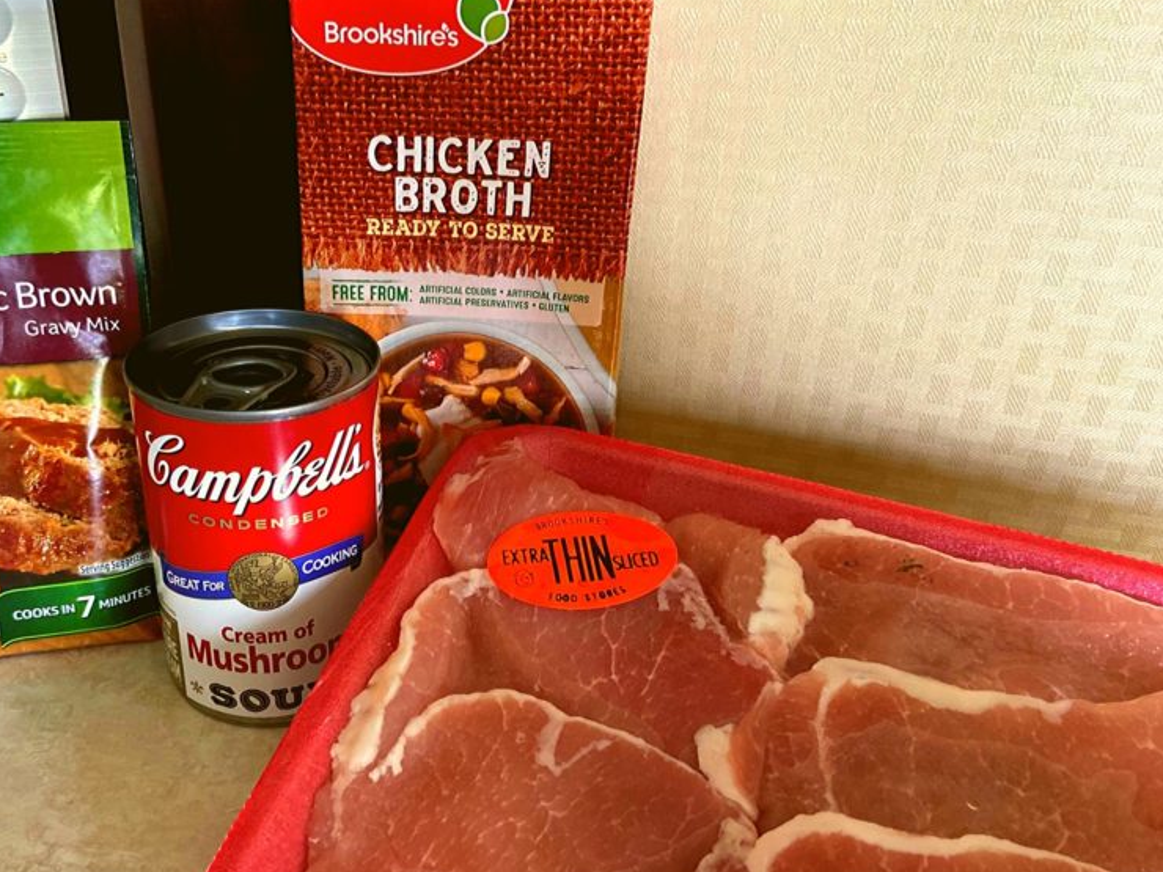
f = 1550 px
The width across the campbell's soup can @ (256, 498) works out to 6.4 centimetres.
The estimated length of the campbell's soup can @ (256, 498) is 11.3 centimetres.
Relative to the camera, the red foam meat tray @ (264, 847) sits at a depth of 37.0 centimetres.
